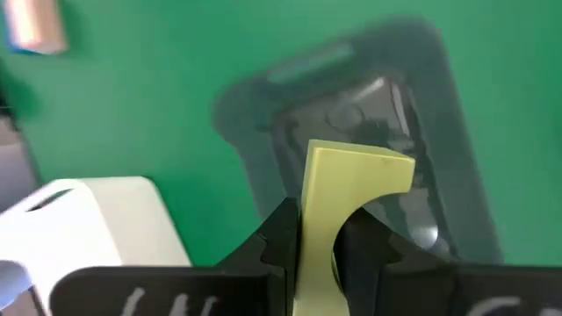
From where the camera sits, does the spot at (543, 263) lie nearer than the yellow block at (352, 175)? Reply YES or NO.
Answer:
NO
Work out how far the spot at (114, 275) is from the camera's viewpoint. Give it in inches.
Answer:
1.4 in
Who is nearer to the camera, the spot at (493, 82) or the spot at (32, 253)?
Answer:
the spot at (493, 82)
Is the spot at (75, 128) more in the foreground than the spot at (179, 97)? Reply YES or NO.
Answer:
NO
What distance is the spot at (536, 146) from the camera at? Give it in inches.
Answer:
7.6 in
